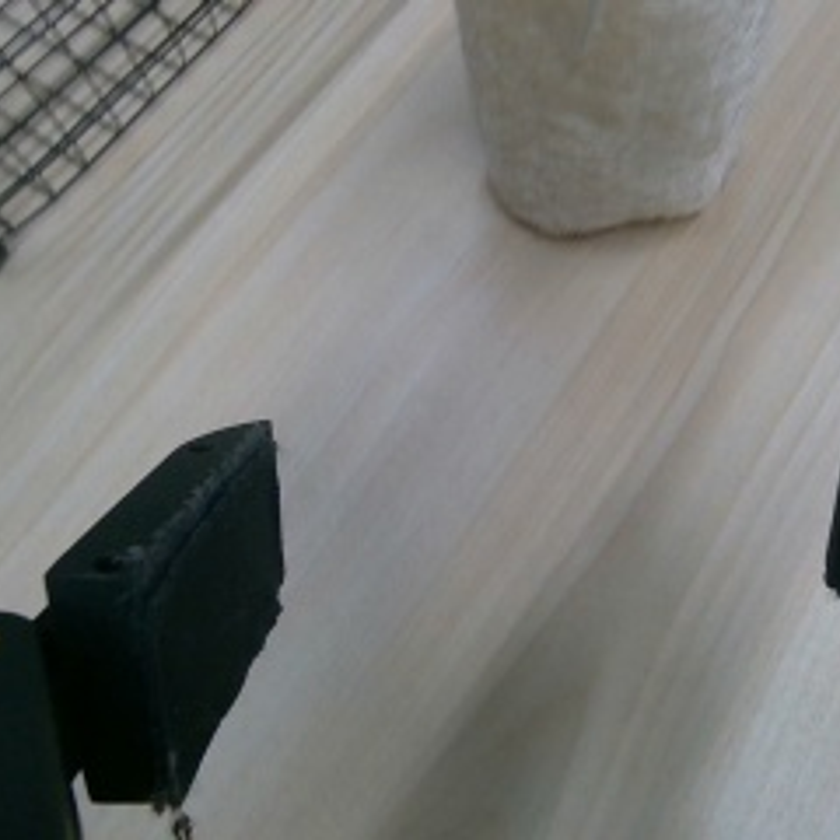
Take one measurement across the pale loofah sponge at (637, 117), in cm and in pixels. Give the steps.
Real size ≈ 5.5 cm
Opposite edges: (477, 117), (740, 117)
Size in the image = 740 − 477 = 263 px
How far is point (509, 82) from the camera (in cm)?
14.9
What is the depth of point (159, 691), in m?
0.067
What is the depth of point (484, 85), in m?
0.156
